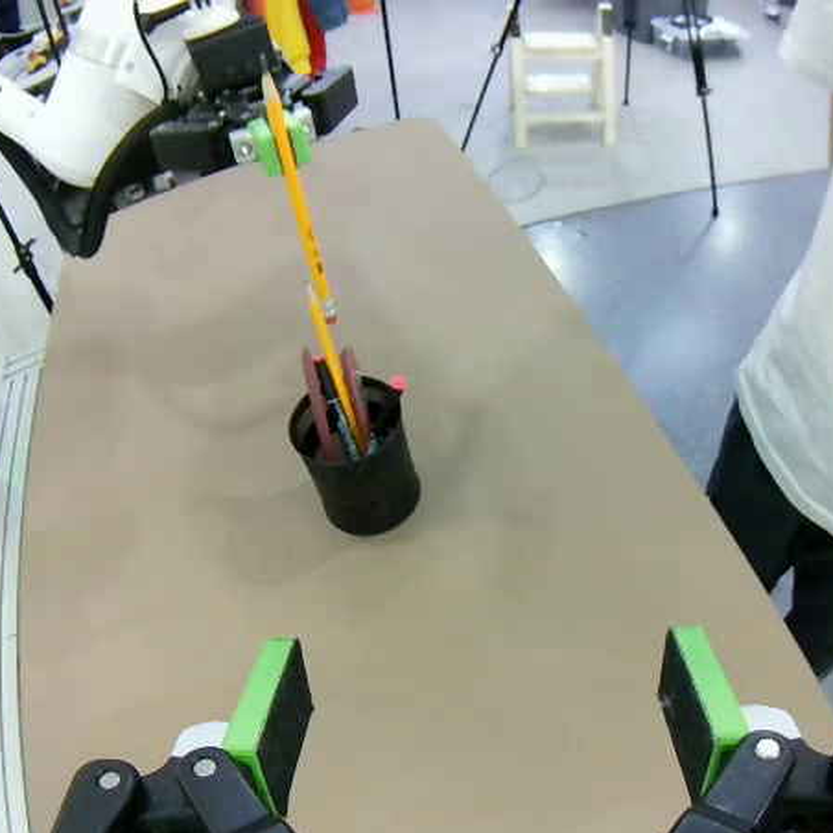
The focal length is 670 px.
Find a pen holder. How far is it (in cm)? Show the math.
Location: (369, 496)
Edges: (312, 475), (406, 443)
Span in the image = √((406 - 312)² + (475 - 443)²) = 99 px
True span ≈ 7.2 cm
Distance = focal length · true span / span in the image = 670 · 7.2 / 99 = 48.7 cm
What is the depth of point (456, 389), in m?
0.61
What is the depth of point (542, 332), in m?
0.65
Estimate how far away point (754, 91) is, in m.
3.04
